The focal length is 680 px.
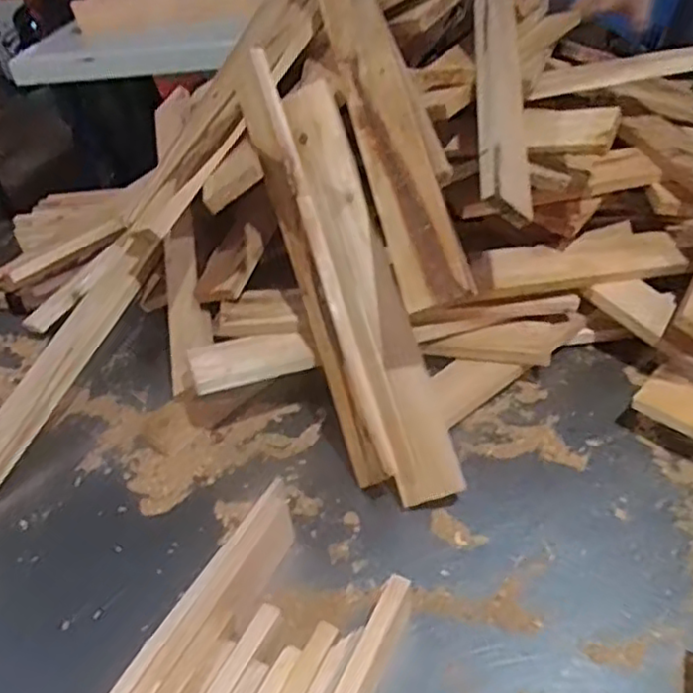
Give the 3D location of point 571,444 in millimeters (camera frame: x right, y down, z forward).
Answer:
(269, 117, 816)

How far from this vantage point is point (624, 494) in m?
0.752

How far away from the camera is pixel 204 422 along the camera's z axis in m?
0.895

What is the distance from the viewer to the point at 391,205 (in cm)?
72.2

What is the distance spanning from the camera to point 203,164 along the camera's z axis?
0.810 meters

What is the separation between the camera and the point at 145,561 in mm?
740

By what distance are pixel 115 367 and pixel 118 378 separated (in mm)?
17

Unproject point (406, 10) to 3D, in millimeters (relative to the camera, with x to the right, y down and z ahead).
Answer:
(76, -425, 864)

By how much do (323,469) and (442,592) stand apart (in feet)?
0.699

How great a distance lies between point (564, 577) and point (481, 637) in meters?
0.106

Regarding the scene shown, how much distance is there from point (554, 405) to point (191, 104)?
720 mm

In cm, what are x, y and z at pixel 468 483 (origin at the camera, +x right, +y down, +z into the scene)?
(13.9, 15.6, 77.6)

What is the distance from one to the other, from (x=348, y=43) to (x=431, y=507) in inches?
21.99

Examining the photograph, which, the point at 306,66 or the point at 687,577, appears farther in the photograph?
the point at 306,66

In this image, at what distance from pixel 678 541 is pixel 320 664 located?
392mm

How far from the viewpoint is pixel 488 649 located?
0.628 m

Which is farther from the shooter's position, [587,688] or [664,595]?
[664,595]

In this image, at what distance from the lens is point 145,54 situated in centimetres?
167.8

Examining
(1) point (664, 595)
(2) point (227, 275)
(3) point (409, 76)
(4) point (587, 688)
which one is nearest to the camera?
(4) point (587, 688)

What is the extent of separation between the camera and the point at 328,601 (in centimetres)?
68.0

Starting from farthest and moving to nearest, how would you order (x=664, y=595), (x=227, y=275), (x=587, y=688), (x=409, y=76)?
1. (x=227, y=275)
2. (x=409, y=76)
3. (x=664, y=595)
4. (x=587, y=688)

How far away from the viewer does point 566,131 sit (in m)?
0.827
